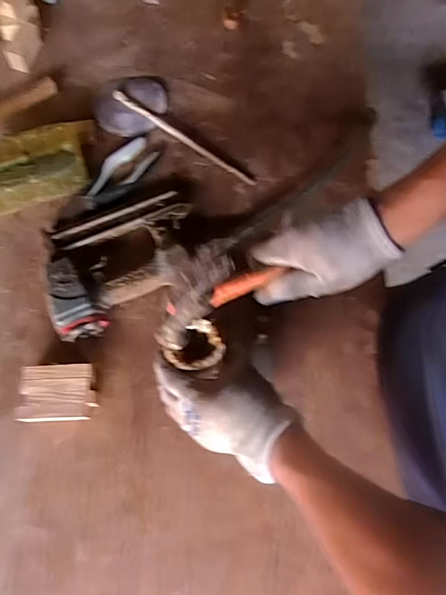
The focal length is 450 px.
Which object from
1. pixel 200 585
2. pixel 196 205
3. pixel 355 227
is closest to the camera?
pixel 355 227

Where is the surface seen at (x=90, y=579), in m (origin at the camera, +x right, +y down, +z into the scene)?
(-0.154, 0.321, 0.503)

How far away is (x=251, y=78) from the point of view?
0.75 m

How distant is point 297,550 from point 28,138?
0.64 metres

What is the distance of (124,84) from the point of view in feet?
2.32

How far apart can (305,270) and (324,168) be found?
32.1 centimetres

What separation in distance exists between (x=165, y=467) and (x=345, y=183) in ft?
1.57

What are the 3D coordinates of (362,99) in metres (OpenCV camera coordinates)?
(0.222, -0.326, 0.772)

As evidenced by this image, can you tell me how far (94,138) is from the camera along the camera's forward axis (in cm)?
67.6

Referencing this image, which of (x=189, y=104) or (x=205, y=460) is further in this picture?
(x=189, y=104)

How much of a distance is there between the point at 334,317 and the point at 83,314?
33.3 cm

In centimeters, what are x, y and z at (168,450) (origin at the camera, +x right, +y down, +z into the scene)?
(-7.1, 18.9, 55.9)

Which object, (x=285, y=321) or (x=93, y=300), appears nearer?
(x=93, y=300)

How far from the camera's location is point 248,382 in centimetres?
50.5

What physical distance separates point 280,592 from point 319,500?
0.21 meters

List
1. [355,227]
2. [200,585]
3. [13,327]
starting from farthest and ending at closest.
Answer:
[13,327] → [200,585] → [355,227]

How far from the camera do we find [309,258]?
44.0 centimetres

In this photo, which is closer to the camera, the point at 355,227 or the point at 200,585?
the point at 355,227

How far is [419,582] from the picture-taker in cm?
31.4

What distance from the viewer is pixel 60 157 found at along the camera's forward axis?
0.67 meters

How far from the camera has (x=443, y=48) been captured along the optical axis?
1804 millimetres

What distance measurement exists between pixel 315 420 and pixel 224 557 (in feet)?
0.63

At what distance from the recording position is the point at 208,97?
0.73 m
